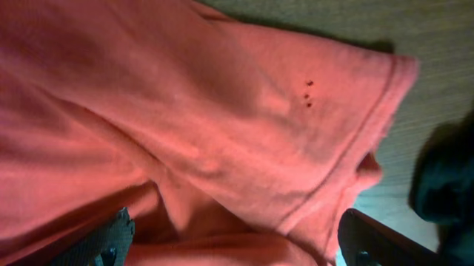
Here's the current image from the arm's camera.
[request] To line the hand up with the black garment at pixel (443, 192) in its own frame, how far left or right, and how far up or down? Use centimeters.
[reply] 17.4 centimeters to the right; 5.8 centimeters down.
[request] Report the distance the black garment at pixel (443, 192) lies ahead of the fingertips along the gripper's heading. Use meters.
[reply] 0.090 meters.
